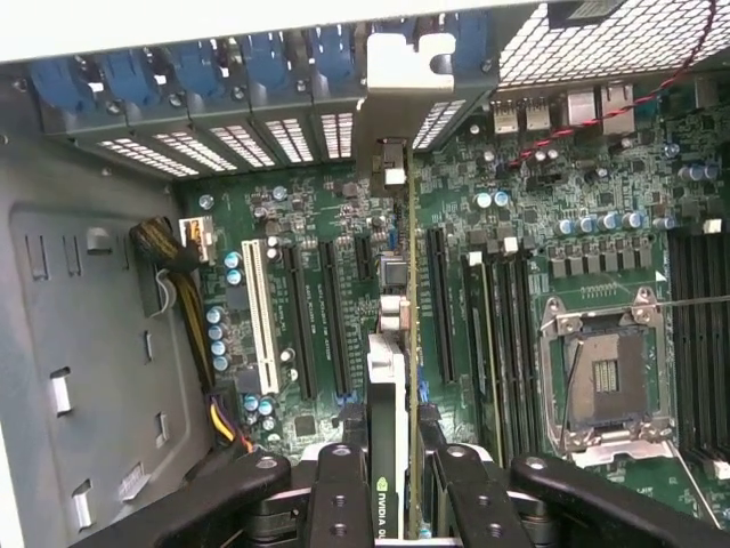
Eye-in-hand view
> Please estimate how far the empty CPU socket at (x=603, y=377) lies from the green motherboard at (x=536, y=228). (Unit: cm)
9.9
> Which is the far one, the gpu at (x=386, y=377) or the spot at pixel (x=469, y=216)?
spot at pixel (x=469, y=216)
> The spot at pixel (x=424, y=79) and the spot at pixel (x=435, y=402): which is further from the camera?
spot at pixel (x=435, y=402)
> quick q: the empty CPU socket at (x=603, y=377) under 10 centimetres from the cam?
No
